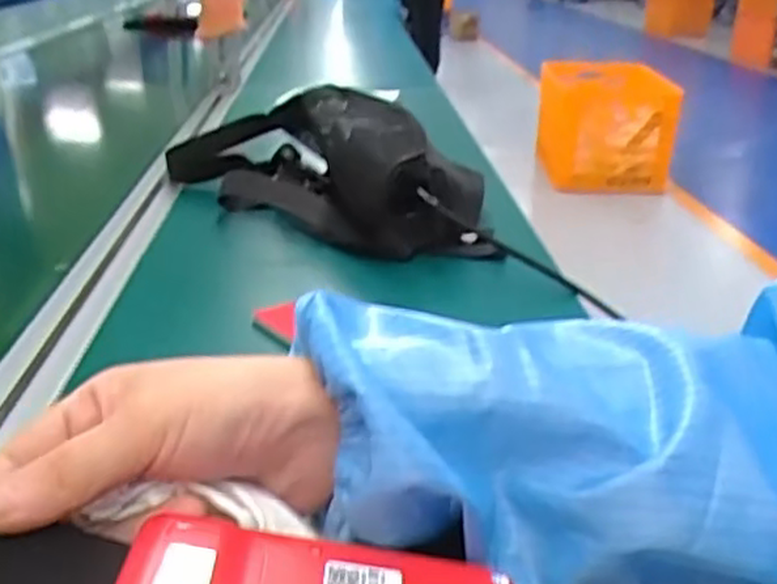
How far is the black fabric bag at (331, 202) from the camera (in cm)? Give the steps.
Endpoints: (175, 145), (502, 257)
True size: about 28.2 cm
Apparent size = sqrt((502 - 175)^2 + (257 - 145)^2) = 346 px
Focal length: about 830 px
Depth = focal length * true size / apparent size = 830 * 28.2 / 346 = 67.6 cm
